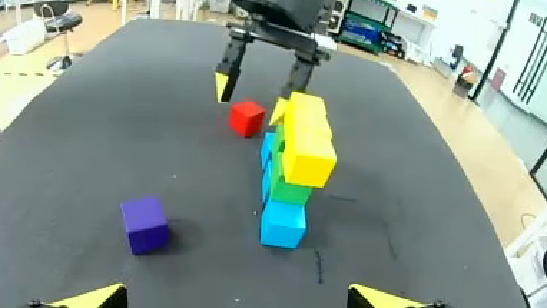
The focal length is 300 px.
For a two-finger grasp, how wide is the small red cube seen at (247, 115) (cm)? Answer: About 4.1 cm, judging by the image.
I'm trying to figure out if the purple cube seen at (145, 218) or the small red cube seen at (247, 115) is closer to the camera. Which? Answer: The purple cube, by the look of it.
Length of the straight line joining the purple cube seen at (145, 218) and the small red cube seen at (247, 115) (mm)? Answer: It comes to 182 mm.
